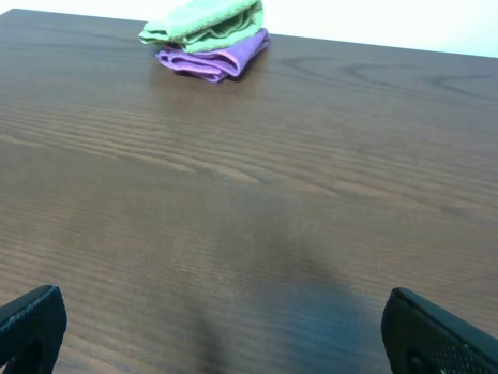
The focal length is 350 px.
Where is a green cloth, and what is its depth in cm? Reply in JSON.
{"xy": [220, 19], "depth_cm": 43.9}
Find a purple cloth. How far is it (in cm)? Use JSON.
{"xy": [212, 64], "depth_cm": 43.9}
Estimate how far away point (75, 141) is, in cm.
36.6
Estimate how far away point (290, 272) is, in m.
0.258
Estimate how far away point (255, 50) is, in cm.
47.8
